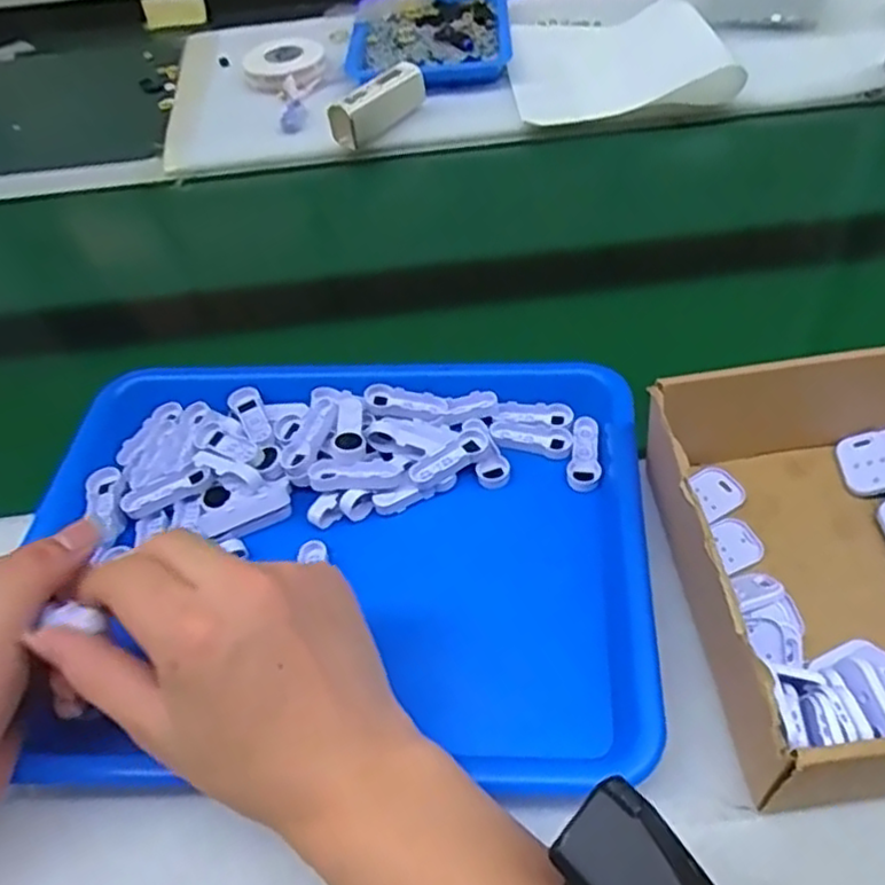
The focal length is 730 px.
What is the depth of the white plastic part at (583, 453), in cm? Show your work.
Opposite edges: (584, 416), (583, 491)
Actual size ≈ 4.5 cm
Size in the image = √((584 - 583)² + (491 - 416)²) = 75 px
Distance from the camera = focal length · actual size / size in the image = 730 · 4.5 / 75 = 43.8 cm
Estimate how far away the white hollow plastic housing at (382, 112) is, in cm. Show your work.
Opposite edges: (332, 136), (423, 76)
Actual size ≈ 10.4 cm
Size in the image = √((423 - 332)² + (136 - 76)²) = 109 px
Distance from the camera = focal length · actual size / size in the image = 730 · 10.4 / 109 = 69.7 cm
